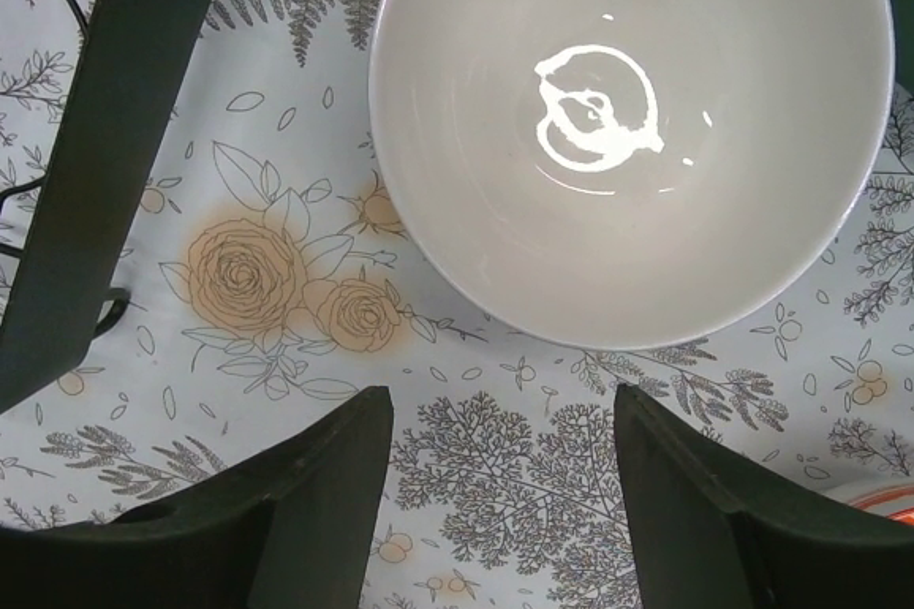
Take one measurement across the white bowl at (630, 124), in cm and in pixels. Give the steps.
True size: about 11.5 cm
Opposite edges: (375, 141), (880, 141)
Size in pixels = 880 - 375 = 505 px
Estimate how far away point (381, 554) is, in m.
0.248
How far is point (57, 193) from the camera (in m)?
0.139
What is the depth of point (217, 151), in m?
0.199
